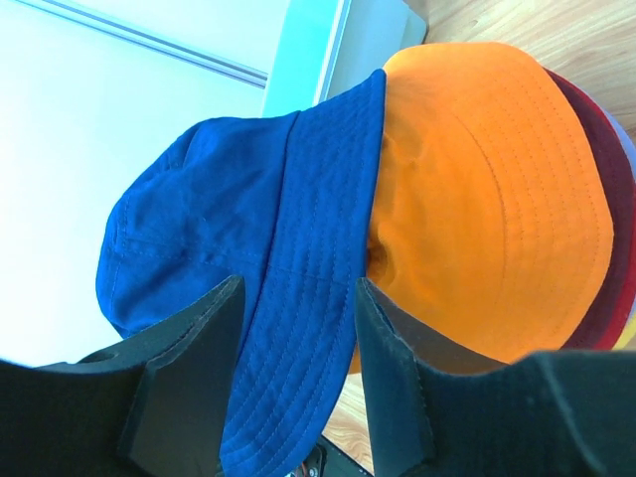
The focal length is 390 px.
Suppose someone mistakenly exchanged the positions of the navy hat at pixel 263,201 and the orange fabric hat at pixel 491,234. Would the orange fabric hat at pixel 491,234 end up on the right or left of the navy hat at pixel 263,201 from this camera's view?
left
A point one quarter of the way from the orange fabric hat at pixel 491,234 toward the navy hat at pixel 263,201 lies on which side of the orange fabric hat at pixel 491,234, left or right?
left
